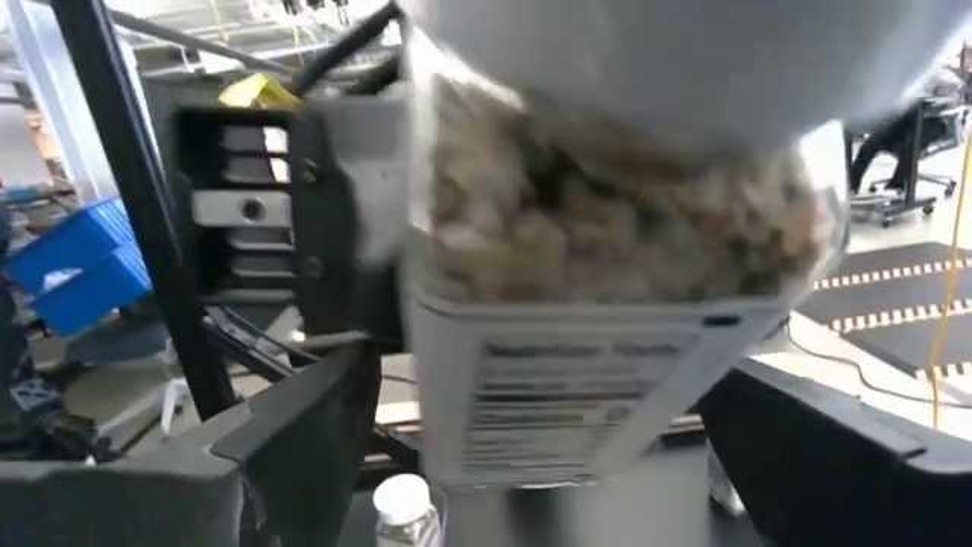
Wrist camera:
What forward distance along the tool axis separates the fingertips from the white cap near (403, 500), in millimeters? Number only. 218
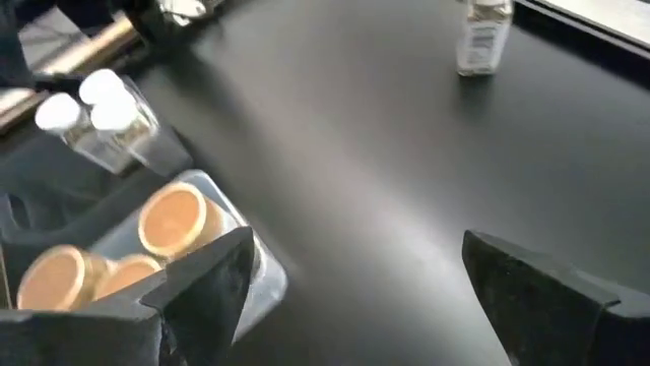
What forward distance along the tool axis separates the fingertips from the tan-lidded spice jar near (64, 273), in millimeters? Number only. 123
